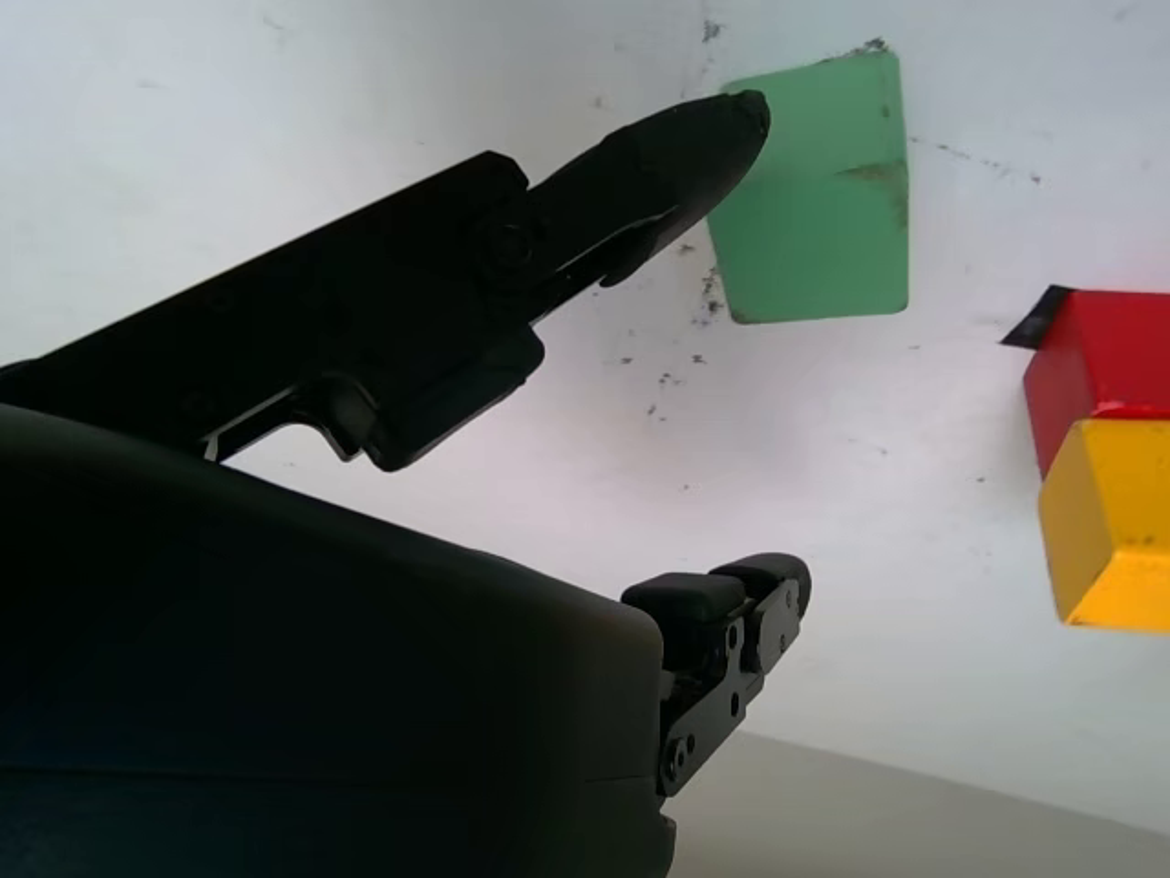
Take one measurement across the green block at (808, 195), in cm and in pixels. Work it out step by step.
Real span ≈ 6.4 cm
Edge pixels: (798, 69), (818, 318)
Span in the image = √((818 - 798)² + (318 - 69)²) = 250 px
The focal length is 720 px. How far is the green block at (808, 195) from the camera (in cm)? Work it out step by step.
Depth = focal length × real span / span in the image = 720 × 6.4 / 250 = 18.4 cm
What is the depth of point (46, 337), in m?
0.378
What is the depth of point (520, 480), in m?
0.399
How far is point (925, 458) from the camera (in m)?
0.317
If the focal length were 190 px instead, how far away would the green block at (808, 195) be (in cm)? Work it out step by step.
Depth = focal length × real span / span in the image = 190 × 6.4 / 250 = 4.9 cm
